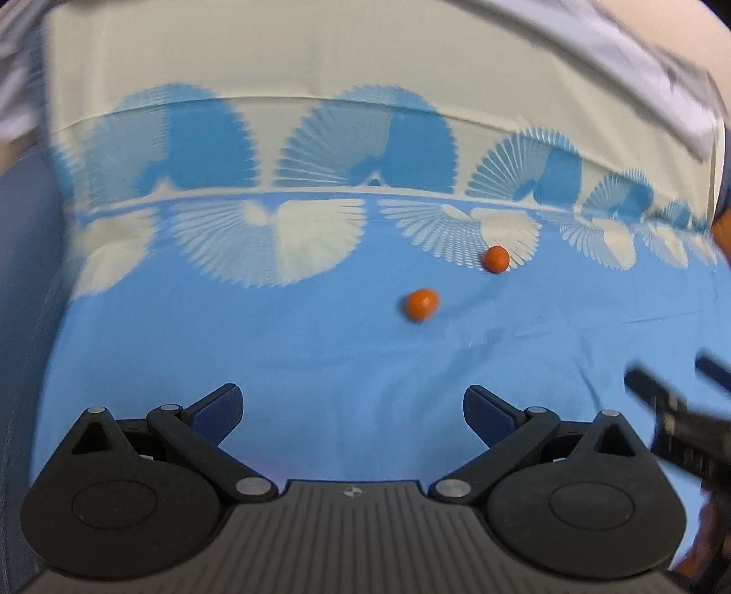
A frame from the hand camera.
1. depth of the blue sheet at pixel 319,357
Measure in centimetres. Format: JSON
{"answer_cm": 34.0}
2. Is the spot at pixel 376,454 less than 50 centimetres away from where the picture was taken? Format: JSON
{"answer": true}
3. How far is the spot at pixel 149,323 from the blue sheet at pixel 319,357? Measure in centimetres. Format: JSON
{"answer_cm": 20.1}
